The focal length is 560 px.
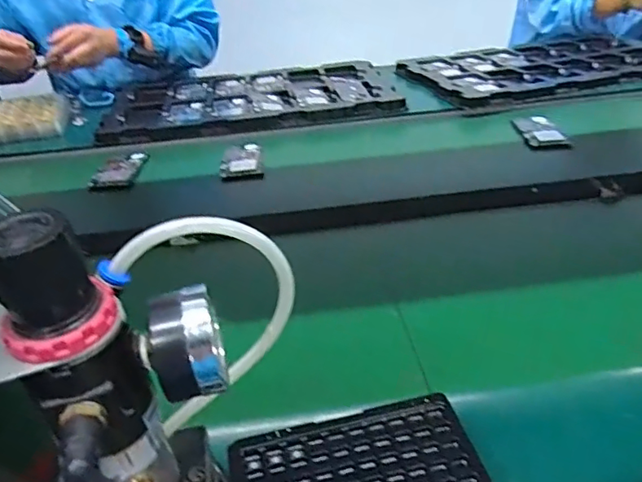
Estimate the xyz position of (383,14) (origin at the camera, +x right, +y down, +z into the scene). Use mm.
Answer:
(250, -909, 2239)

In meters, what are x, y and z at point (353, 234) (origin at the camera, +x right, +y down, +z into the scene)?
(0.043, -0.009, 0.752)

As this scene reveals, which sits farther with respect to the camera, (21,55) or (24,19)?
(24,19)

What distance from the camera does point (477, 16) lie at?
231.9cm

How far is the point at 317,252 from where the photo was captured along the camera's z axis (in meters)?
0.743

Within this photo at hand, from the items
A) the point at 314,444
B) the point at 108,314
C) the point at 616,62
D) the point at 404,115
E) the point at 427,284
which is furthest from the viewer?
the point at 616,62

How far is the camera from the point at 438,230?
76.8cm

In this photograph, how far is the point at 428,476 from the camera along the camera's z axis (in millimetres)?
363

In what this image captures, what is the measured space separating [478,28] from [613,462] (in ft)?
7.344

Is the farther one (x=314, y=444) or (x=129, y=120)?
(x=129, y=120)

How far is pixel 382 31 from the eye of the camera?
89.51 inches

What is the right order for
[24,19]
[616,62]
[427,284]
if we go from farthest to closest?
[24,19] → [616,62] → [427,284]

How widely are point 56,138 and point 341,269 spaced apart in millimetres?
582

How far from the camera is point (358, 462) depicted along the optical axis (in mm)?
373

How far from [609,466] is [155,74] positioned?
1.335 m

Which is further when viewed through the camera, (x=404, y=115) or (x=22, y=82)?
(x=22, y=82)

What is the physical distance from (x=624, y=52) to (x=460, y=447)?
114.7 cm

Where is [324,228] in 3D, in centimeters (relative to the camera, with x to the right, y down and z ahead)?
(0.5, -1.7, 73.3)

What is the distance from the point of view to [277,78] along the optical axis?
4.008ft

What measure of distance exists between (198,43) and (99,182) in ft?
2.077

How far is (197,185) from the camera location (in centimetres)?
84.4

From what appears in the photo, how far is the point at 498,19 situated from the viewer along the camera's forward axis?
2.307 meters

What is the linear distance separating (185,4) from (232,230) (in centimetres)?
125.2
